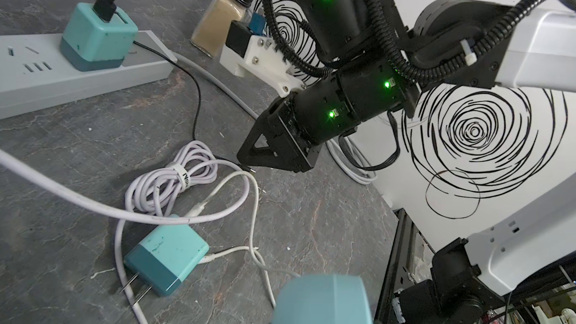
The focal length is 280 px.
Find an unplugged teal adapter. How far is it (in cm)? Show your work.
Pixel: (169, 252)
Edges: (147, 236), (188, 274)
Size in pixels = sqrt((188 - 147)^2 + (274 - 236)^2) = 56 px
Actual size: about 4.0 cm
Depth = focal length * actual size / size in pixels = 280 * 4.0 / 56 = 20.0 cm
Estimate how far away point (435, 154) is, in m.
0.659
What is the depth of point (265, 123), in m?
0.273
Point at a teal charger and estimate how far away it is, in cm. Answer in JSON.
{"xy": [96, 41], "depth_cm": 22.1}
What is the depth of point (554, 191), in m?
0.318
